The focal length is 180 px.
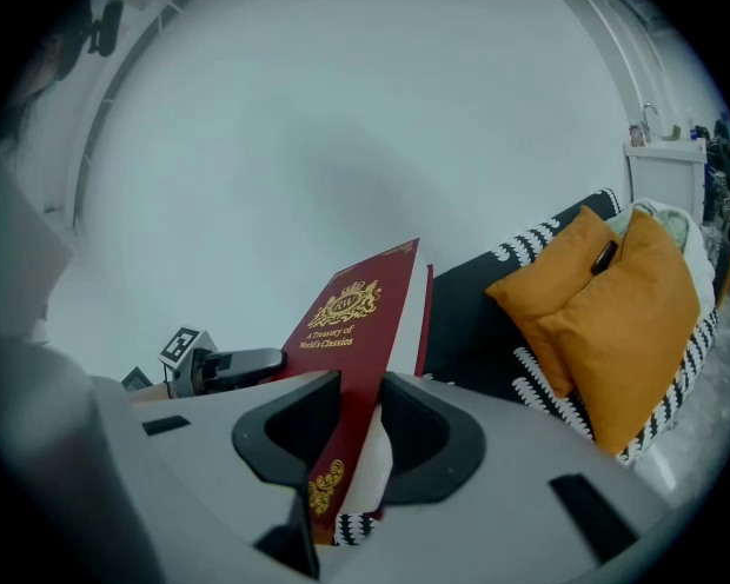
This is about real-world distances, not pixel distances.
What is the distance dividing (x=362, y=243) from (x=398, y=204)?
159mm

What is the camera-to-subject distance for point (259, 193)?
0.468 metres

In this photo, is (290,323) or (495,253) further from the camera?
(290,323)

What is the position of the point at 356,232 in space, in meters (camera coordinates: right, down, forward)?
(-0.027, -0.180, 0.519)

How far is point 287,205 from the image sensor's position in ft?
1.596

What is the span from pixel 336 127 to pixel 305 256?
399 millimetres

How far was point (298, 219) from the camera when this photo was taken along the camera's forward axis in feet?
1.655

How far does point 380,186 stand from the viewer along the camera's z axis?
459 mm

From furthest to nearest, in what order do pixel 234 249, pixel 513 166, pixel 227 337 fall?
pixel 227 337
pixel 234 249
pixel 513 166

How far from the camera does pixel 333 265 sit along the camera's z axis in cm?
56.3

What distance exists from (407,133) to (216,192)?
649 mm

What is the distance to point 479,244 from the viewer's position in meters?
0.504

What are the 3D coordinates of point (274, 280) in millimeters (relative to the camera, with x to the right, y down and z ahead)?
(-320, -39, 591)

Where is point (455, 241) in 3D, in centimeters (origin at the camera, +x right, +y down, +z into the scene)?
(28.2, -15.6, 51.0)

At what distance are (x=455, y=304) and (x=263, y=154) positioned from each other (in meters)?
0.761

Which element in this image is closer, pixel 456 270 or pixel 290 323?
pixel 456 270

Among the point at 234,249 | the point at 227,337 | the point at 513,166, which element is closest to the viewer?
the point at 513,166

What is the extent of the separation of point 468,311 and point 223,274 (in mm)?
900

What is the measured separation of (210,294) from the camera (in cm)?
63.5

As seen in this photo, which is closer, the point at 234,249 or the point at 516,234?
the point at 516,234

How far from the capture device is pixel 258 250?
547 millimetres

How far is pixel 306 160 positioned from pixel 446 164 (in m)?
0.406

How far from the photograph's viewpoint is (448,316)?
0.537m
